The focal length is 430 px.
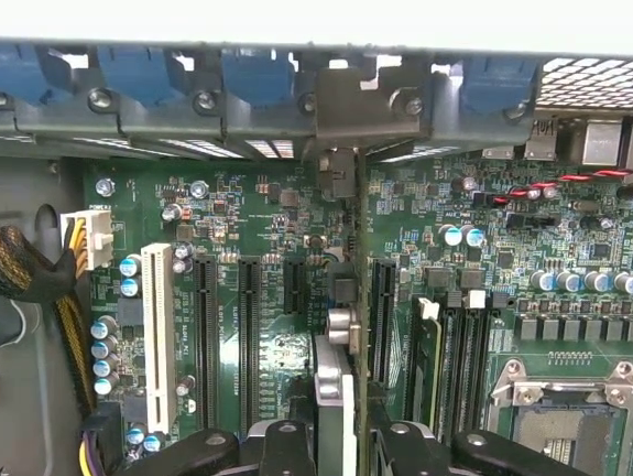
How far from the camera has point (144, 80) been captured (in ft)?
0.241

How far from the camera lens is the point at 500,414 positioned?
0.214m

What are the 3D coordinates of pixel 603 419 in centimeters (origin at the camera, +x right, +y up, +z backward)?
(14.5, -9.1, -21.5)

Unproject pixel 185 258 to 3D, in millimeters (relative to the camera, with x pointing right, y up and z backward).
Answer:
(-59, -9, -194)

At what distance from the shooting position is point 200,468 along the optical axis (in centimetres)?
8.8

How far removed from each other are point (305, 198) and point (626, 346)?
0.572 feet

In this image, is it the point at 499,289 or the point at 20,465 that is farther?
the point at 499,289

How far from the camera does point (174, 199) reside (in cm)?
19.4

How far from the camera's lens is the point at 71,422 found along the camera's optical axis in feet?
0.640

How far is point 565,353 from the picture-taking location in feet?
0.693

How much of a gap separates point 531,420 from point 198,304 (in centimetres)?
17.3

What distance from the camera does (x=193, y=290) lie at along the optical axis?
0.198m

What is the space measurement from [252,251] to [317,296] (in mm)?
37

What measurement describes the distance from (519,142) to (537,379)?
0.165 metres

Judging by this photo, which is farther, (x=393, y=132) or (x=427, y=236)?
(x=427, y=236)

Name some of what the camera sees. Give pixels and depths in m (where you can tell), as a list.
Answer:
- CPU socket [554, 422]: 0.214 m
- gpu [335, 385]
- green motherboard [235, 217]: 0.197 m

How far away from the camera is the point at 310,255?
0.200 metres

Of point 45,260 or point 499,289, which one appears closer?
point 45,260
